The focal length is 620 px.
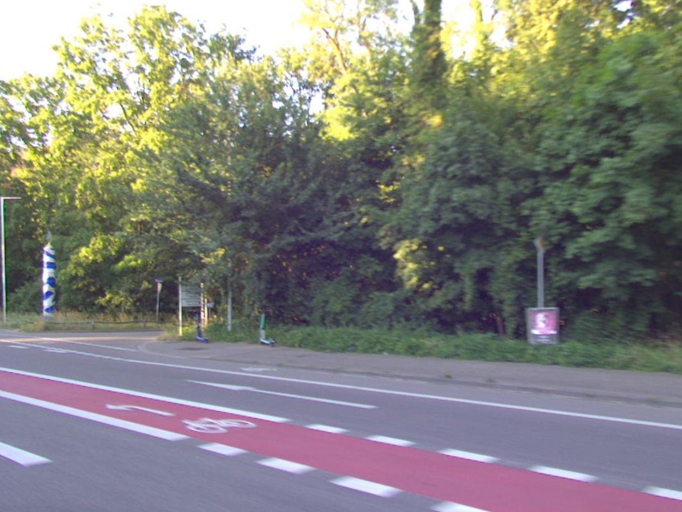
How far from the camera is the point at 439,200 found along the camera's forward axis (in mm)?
17570

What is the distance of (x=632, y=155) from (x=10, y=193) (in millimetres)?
43972

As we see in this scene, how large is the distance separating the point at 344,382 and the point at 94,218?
3208cm

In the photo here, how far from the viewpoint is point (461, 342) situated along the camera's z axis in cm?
1659

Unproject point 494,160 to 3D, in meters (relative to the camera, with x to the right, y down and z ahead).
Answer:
(4.28, -2.58, 17.44)

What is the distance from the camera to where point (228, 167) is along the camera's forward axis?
21.3 m

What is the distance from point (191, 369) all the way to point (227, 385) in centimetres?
382

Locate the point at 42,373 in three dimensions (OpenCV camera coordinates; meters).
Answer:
(-6.58, 2.51, 13.77)

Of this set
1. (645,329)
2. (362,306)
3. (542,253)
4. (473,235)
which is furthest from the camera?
(362,306)

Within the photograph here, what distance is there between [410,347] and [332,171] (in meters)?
9.17

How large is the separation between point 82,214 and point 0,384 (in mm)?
33721

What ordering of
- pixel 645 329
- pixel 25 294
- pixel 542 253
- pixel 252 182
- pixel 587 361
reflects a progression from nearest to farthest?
pixel 587 361 → pixel 645 329 → pixel 542 253 → pixel 252 182 → pixel 25 294

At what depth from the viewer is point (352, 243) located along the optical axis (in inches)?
878

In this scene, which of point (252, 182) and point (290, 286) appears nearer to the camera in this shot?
point (252, 182)

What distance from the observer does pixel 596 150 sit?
47.6ft

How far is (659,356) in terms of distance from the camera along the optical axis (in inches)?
524

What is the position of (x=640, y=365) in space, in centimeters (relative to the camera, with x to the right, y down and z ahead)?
(647, 231, 1331)

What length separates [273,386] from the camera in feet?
38.9

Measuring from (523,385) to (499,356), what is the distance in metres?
3.91

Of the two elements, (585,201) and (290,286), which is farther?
(290,286)

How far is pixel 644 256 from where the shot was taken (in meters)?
14.0

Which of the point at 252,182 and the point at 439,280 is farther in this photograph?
the point at 252,182

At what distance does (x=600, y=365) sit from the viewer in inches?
543
